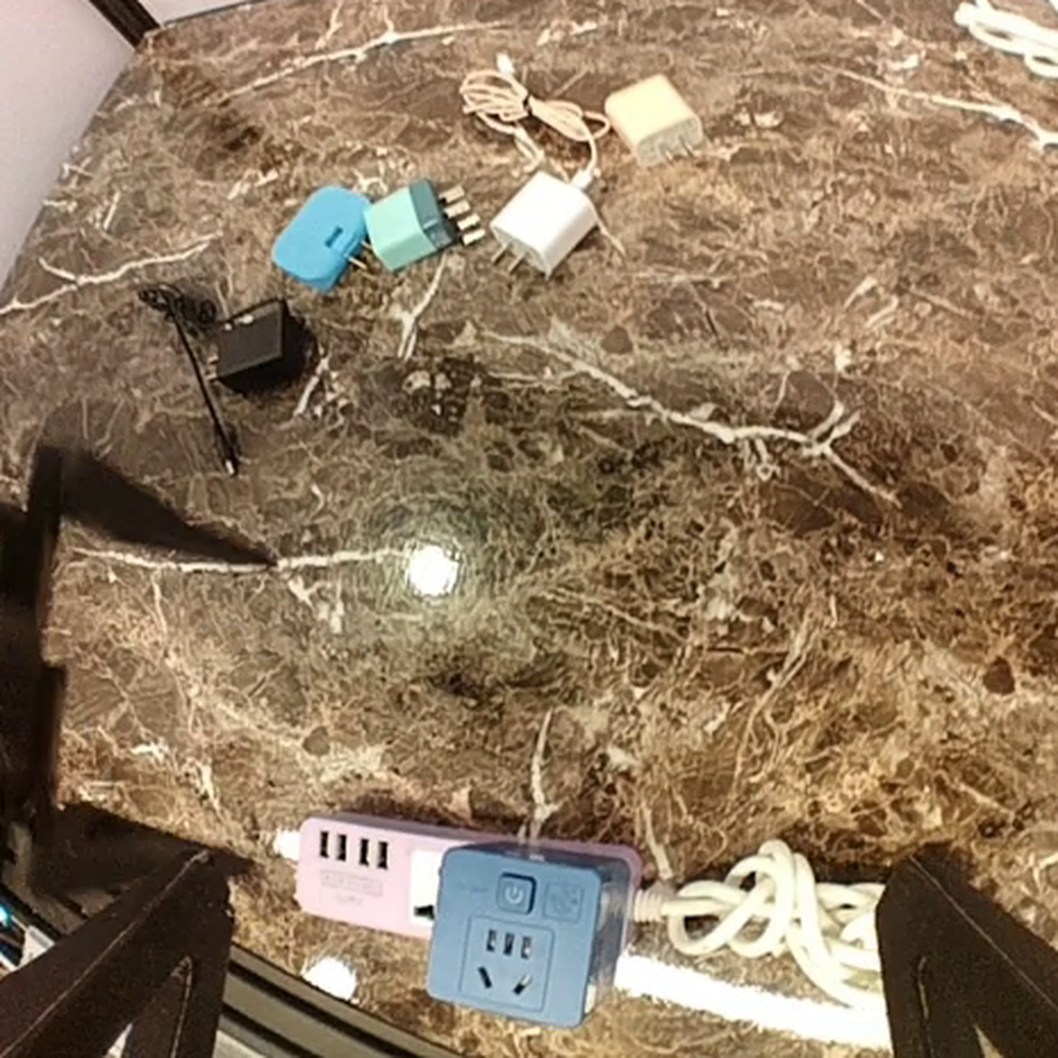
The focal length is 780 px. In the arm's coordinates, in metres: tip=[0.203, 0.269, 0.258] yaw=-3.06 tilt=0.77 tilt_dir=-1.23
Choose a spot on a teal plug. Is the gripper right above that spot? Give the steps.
Teal plug: pixel (417, 221)
Going straight down, the gripper lands at: (698, 791)
Gap right in the image: about -0.137 m
Gap up in the image: about 0.304 m
Image right, in the arm's axes = (cos(yaw), sin(yaw)) = (cos(-3.06), sin(-3.06)) = (-0.997, -0.082)
Image up, in the arm's axes = (-sin(yaw), cos(yaw)) = (0.082, -0.997)
Move = gap right * image right + gap up * image up = -0.137 * (-0.997, -0.082) + 0.304 * (0.082, -0.997) = (0.162, -0.292) m
Target = tip + move = (0.203, 0.269) + (0.162, -0.292) = (0.365, -0.023) m
Length of the move = sqrt(0.162^2 + (-0.292)^2) = 0.334 m
Lined up (within 0.02 m)? 0.334 >= 0.02, so no
